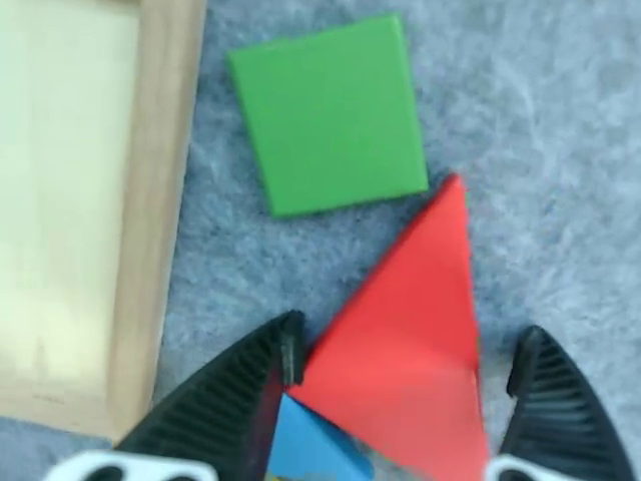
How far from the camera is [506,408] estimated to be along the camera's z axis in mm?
124

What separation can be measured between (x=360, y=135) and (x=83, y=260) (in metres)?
0.074

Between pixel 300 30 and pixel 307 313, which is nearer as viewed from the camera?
pixel 300 30

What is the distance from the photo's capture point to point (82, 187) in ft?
0.346

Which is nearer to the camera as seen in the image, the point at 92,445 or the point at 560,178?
the point at 560,178

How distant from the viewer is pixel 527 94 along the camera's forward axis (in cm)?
9.7

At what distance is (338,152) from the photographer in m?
0.094

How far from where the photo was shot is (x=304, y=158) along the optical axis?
0.094 meters

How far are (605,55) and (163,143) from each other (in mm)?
94

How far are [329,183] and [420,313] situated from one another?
0.123 feet

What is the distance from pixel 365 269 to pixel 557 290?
0.048m

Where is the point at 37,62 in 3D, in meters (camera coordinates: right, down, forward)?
(-0.063, -0.038, 0.096)

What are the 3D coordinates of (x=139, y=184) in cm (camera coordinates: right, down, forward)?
(-4.1, -1.2, 9.7)

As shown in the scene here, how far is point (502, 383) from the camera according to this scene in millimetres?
121

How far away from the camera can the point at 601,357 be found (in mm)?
118

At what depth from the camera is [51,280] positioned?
0.370ft

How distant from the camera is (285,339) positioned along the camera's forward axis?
10.5 centimetres

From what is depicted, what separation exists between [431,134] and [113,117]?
70 millimetres

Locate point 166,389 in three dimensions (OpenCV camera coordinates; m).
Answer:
(-0.046, 0.041, 0.126)

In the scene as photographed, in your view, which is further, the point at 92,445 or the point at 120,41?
the point at 92,445

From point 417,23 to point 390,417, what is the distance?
0.298 feet
